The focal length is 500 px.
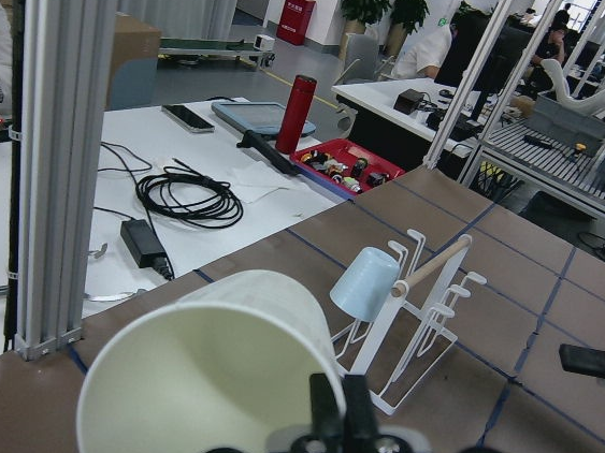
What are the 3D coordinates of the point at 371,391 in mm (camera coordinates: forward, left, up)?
(678, -94, -225)

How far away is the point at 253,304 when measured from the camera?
0.16m

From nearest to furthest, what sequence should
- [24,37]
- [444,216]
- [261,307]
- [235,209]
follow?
[261,307], [24,37], [235,209], [444,216]

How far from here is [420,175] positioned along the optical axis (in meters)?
1.50

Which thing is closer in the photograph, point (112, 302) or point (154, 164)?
point (112, 302)

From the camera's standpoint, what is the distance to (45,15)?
0.40m

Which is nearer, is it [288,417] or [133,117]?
[288,417]

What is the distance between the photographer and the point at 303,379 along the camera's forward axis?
205 millimetres

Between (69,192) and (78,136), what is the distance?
0.06 meters

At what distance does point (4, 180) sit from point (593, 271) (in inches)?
54.09

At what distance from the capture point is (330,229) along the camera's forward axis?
1.04m

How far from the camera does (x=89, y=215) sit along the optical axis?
523 mm

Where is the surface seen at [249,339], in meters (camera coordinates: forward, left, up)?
(0.215, 0.023, -0.049)

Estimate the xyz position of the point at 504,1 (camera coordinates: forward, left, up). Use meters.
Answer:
(1.058, -0.434, 0.484)

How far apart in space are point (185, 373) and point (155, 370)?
0.050 ft

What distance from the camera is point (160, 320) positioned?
18.3 centimetres

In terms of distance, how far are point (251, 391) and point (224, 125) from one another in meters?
1.43

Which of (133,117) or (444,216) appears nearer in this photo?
(444,216)

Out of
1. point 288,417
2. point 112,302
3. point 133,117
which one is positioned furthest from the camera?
point 133,117

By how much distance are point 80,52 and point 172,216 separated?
24.55 inches

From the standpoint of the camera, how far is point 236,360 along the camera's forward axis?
0.22 meters

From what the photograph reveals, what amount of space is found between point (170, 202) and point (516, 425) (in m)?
0.78

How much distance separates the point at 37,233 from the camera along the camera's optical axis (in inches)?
19.40
